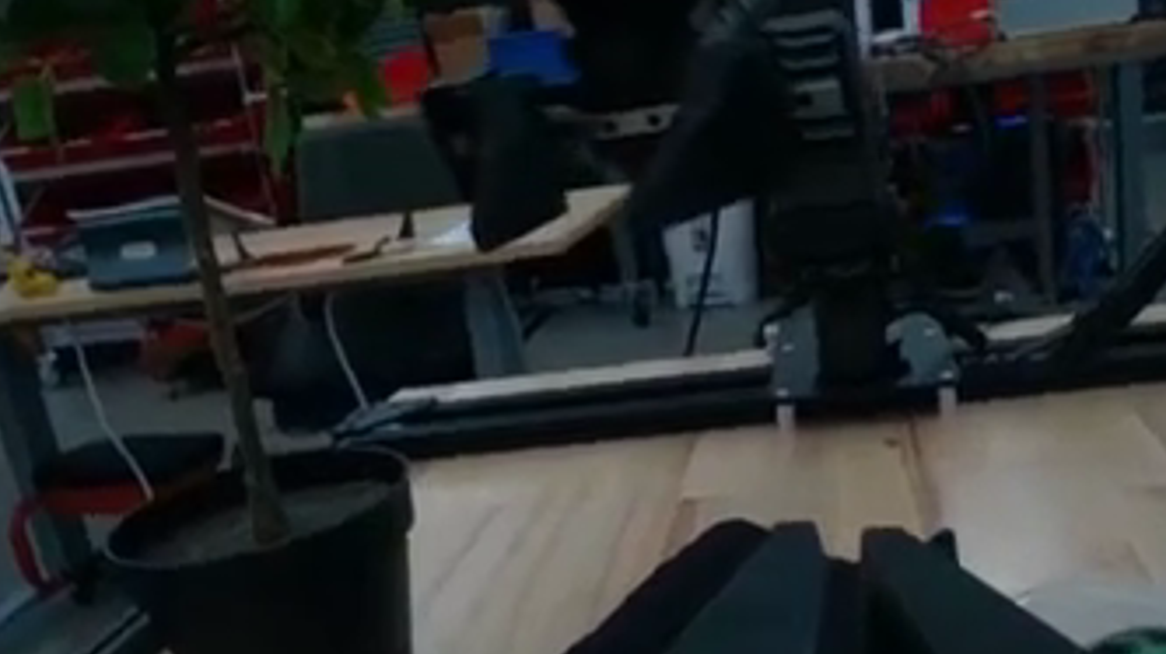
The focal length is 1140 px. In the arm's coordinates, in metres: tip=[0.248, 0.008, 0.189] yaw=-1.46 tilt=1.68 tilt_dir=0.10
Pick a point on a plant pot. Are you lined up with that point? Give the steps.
Plant pot: at (271, 592)
Spot straight below the gripper: below the picture
Error right in the picture ≈ -0.209 m
Error up in the picture ≈ 0.307 m
Picture right, in the arm's axes = (cos(yaw), sin(yaw)) = (cos(-1.46), sin(-1.46)) = (0.111, -0.994)
Picture up, in the arm's axes = (-sin(yaw), cos(yaw)) = (0.994, 0.111)
Move = error right * picture right + error up * picture up = -0.209 * (0.111, -0.994) + 0.307 * (0.994, 0.111) = (0.282, 0.242) m
Target = tip + move = (0.248, 0.008) + (0.282, 0.242) = (0.530, 0.250) m
Length of the move = sqrt(0.282^2 + 0.242^2) = 0.372 m
Lined up (within 0.02 m)? 0.372 >= 0.02, so no
